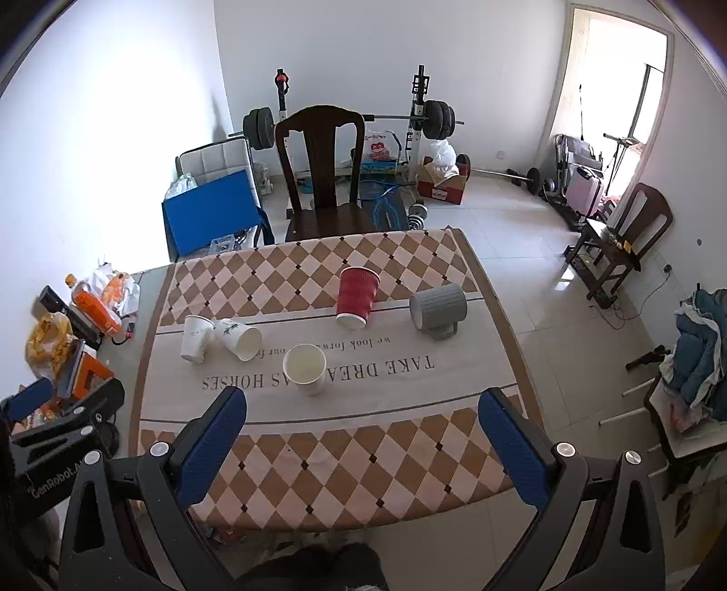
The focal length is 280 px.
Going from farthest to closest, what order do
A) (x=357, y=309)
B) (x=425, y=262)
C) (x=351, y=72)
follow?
(x=351, y=72) > (x=425, y=262) > (x=357, y=309)

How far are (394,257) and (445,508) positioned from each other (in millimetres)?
590

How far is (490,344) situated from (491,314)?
8.3cm

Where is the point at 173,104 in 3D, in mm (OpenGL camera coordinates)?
(-979, 1068, -911)

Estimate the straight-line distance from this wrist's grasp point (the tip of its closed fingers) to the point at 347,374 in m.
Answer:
0.42

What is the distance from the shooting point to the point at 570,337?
1.38m

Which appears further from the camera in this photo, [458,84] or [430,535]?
[458,84]

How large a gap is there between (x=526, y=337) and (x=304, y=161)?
2.19m

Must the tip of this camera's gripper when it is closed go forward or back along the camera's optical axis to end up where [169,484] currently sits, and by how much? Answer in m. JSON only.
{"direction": "back", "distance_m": 0.076}

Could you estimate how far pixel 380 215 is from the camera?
5.851ft

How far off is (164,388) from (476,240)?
1.97m

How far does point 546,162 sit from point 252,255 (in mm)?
3094

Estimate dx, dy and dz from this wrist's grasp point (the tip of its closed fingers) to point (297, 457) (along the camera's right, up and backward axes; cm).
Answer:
(-11.4, -22.7, -31.1)

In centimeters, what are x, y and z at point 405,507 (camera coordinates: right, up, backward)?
(7.4, -33.7, -38.7)

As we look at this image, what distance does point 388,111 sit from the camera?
1881mm

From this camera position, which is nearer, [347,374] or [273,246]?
[347,374]

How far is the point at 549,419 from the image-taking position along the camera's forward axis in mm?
1094

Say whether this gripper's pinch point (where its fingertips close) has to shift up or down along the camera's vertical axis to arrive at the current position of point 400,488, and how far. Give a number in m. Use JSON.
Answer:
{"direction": "down", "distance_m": 0.271}

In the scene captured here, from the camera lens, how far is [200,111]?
124.1 centimetres

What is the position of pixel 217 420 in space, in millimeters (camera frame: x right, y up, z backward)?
(-53, -41, -87)

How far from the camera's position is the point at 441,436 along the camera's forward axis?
46.2 cm

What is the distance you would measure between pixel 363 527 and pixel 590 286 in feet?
7.26

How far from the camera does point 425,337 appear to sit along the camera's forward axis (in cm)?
58.5

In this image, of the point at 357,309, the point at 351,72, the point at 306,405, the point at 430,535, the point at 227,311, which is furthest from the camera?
the point at 351,72

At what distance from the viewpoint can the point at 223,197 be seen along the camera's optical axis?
3.705 ft

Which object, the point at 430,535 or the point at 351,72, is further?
the point at 351,72

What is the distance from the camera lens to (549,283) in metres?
1.63
